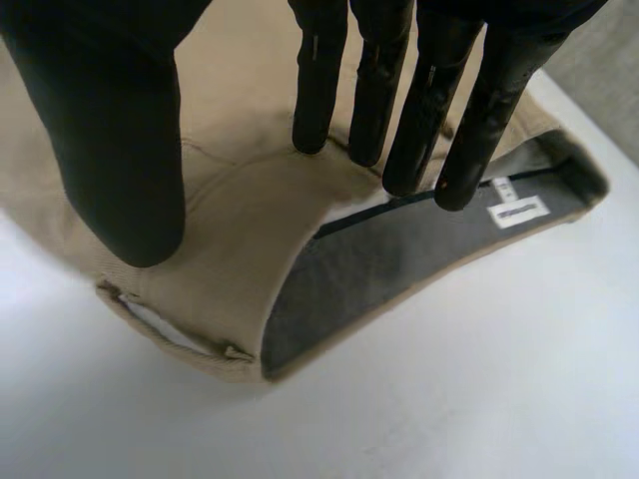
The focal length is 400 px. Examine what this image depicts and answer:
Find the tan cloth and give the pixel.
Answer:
[251, 221]

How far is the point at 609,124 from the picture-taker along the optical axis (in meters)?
0.527

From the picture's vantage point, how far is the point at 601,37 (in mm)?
514

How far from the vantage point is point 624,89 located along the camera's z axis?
0.507 metres

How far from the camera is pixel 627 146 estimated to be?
516mm

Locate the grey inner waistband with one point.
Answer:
[399,259]

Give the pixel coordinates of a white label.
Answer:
(513, 213)

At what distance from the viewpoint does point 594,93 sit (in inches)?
20.96

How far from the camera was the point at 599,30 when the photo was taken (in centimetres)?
51.5
